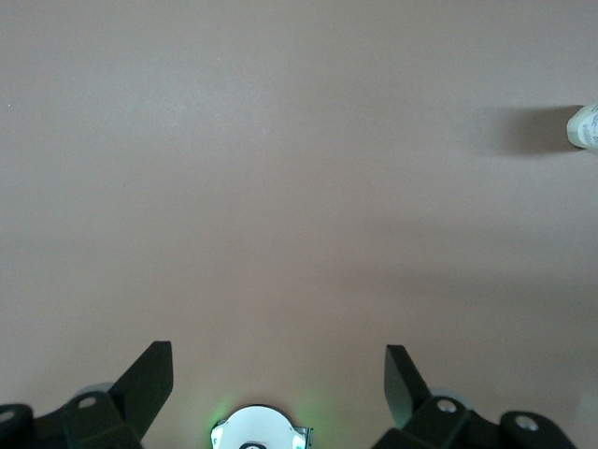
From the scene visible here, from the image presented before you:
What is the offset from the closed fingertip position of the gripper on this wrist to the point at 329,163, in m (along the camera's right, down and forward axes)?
(0.057, -0.174, 0.459)

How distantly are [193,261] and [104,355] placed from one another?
27.2cm

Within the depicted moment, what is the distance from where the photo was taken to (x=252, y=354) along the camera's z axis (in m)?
0.696

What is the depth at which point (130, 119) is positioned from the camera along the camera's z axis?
616 millimetres

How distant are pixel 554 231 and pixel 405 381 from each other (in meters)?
0.664

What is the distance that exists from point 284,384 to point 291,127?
486mm

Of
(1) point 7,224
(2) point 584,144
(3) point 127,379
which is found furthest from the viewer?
(1) point 7,224

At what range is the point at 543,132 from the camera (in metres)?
0.606

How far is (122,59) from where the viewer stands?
0.597 m

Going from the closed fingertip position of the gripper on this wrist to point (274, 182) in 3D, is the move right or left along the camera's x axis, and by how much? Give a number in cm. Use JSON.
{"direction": "left", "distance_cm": 3.8}

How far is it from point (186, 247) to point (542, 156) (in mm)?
642

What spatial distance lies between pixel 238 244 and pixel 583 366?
0.693m

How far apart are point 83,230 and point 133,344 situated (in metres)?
0.236

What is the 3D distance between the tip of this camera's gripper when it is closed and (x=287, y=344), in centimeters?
55.0

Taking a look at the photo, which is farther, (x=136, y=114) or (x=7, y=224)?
(x=7, y=224)

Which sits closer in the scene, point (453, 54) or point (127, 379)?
point (127, 379)

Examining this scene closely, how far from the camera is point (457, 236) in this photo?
64.3 centimetres

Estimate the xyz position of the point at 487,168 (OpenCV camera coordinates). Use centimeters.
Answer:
(31.9, -10.3, 61.9)

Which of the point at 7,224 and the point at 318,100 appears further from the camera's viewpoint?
the point at 7,224

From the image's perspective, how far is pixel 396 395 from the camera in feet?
0.435

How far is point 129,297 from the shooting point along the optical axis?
2.229ft

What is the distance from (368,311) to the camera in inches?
26.51

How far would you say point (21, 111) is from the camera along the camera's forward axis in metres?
0.616

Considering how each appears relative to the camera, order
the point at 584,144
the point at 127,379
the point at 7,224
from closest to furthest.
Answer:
the point at 127,379, the point at 584,144, the point at 7,224

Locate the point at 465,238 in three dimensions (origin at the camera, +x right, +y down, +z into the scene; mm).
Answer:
(292, 19, 644)

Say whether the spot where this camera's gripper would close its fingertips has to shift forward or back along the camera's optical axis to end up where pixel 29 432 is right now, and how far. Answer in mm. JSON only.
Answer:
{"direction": "back", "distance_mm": 66}

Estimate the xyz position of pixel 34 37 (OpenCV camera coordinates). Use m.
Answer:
(-0.441, -0.314, 0.593)
